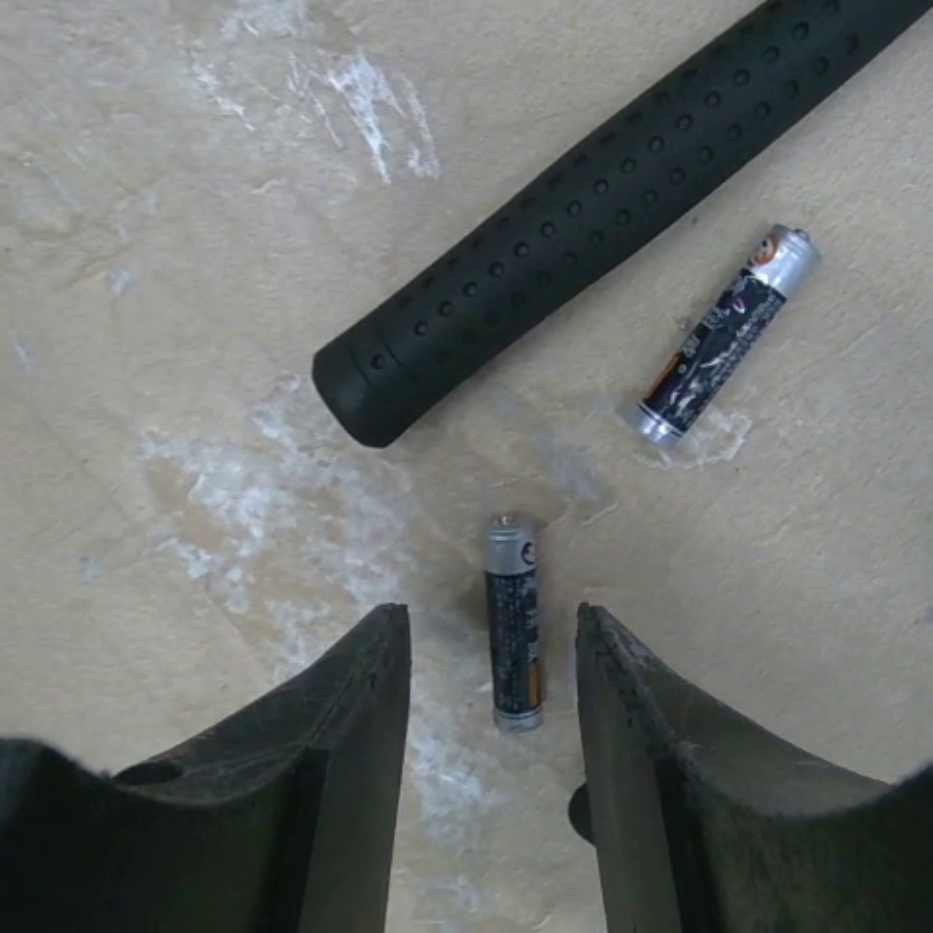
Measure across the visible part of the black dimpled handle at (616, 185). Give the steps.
Physical span ≈ 2.0 cm
Opposite edges: (581, 140), (656, 236)
Span in the image = √((656 − 581)² + (236 − 140)²) = 122 px
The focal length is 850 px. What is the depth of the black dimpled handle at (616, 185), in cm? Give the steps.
Distance = focal length × physical span ÷ span in the image = 850 × 2.0 ÷ 122 = 13.9 cm
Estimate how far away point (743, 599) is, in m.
0.16
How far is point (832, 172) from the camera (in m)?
0.14
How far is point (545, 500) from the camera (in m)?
0.16
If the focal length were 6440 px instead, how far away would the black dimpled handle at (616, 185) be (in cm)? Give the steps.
Distance = focal length × physical span ÷ span in the image = 6440 × 2.0 ÷ 122 = 105.6 cm
